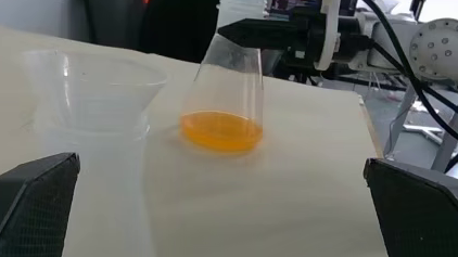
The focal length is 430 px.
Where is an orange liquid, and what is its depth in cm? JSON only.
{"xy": [213, 130], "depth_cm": 44.5}
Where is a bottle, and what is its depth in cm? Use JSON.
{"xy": [223, 106], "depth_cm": 43.4}
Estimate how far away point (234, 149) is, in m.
0.455
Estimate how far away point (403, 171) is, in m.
0.086
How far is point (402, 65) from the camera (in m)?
0.387
